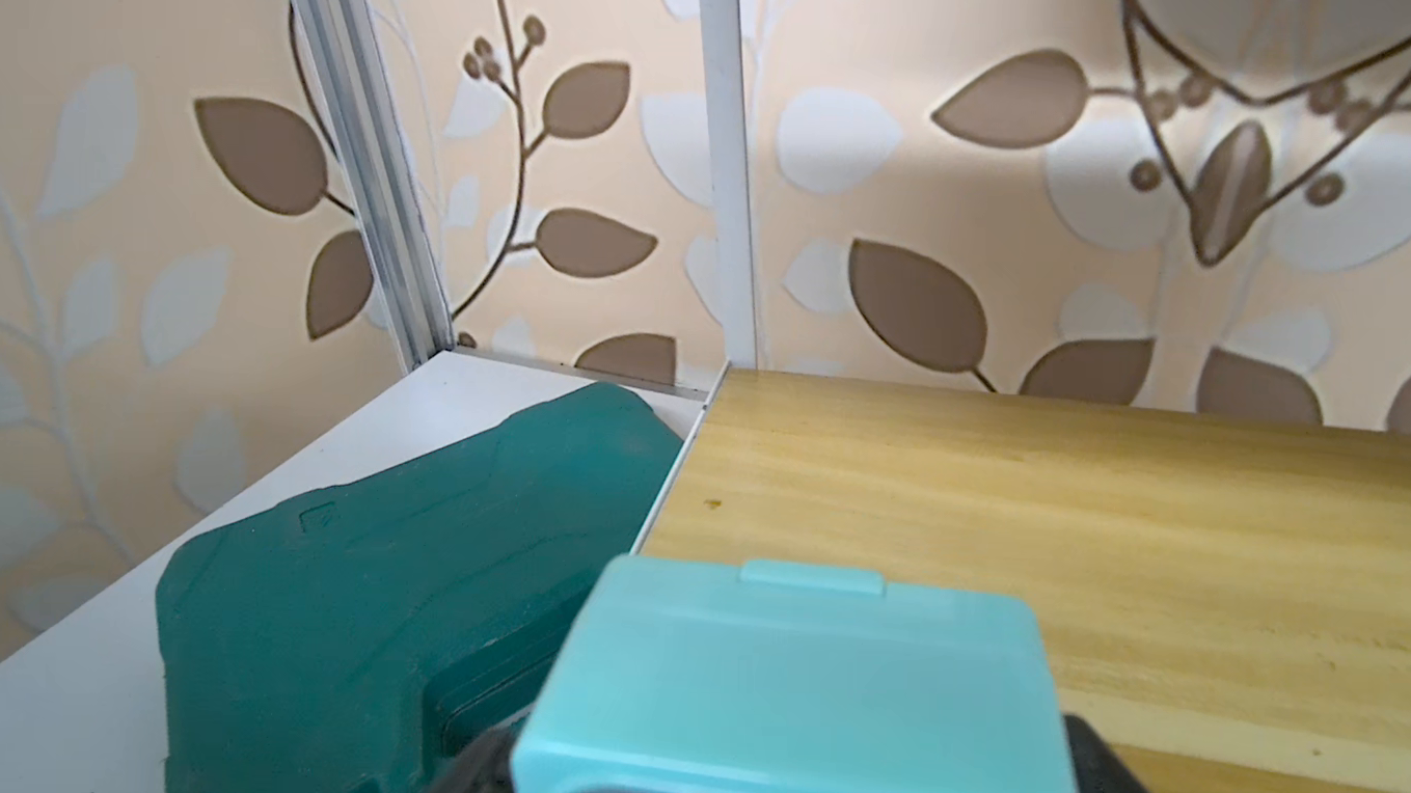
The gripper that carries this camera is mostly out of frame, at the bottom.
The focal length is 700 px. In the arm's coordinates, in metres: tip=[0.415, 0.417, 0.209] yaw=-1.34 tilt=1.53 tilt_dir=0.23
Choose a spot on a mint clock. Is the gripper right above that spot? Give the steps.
Mint clock: at (791, 760)
Where the gripper would land: (774, 771)
Gap right in the picture ≈ 0.003 m
Gap up in the picture ≈ -0.016 m
Picture right, in the arm's axes = (cos(yaw), sin(yaw)) = (cos(-1.34), sin(-1.34)) = (0.229, -0.973)
Picture up, in the arm's axes = (-sin(yaw), cos(yaw)) = (0.973, 0.229)
Move = gap right × picture right + gap up × picture up = 0.003 × (0.229, -0.973) + (-0.016) × (0.973, 0.229) = (-0.015, -0.007) m
New position = tip + move = (0.415, 0.417) + (-0.015, -0.007) = (0.400, 0.410) m
Distance to move = √((-0.015)² + (-0.007)²) = 0.017 m
Lined up (within 0.02 m)? 0.017 < 0.02, so yes
